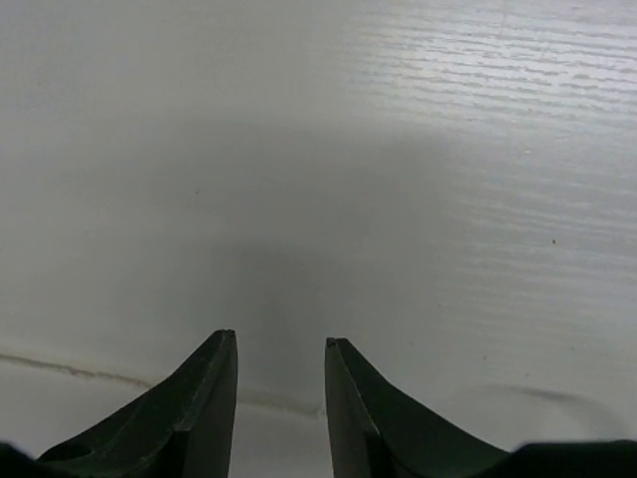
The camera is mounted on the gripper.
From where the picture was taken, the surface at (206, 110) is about 21.2 cm away.
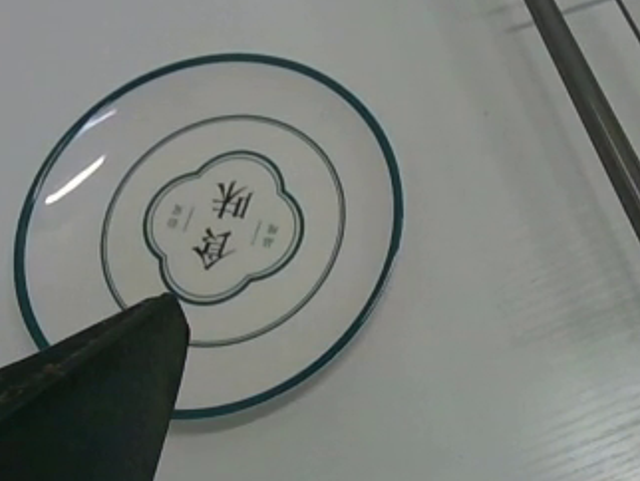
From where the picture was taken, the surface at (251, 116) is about 40.0 cm away.
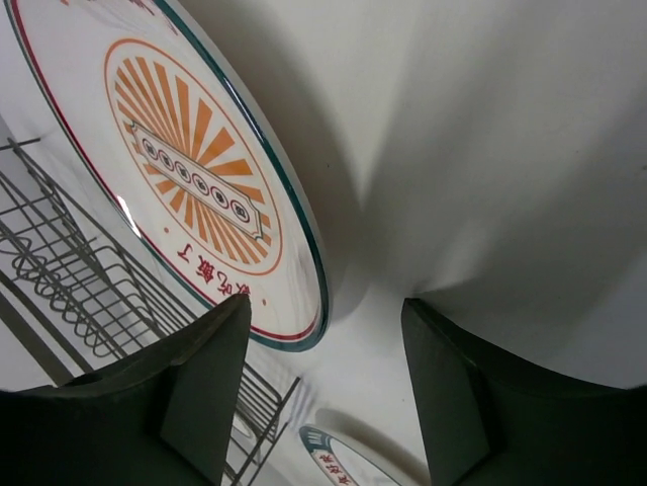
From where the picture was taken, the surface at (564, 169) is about 8.1 cm away.
